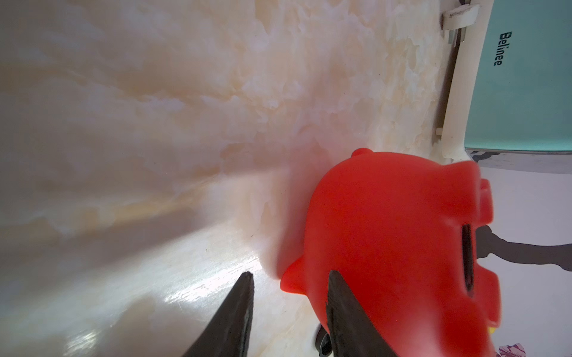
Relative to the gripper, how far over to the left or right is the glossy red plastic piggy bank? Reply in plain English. 0.053 metres to the right, more or less.
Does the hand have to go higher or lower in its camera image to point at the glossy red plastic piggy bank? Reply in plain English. That's a move up.
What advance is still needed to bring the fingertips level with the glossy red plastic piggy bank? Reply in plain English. 0.016 metres from the fingertips.
